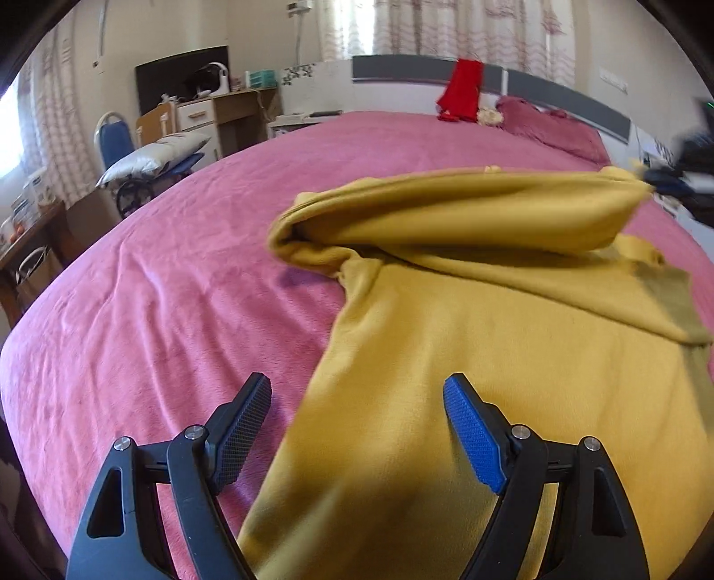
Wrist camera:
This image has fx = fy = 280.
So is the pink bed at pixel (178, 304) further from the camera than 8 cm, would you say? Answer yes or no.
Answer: yes
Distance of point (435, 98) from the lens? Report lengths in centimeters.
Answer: approximately 115.9 cm
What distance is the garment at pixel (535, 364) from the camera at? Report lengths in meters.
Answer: approximately 0.115 m
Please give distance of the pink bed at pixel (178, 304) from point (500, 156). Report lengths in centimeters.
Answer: approximately 60.0 cm
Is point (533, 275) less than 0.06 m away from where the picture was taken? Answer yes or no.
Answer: no
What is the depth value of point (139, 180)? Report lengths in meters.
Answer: approximately 0.612 m
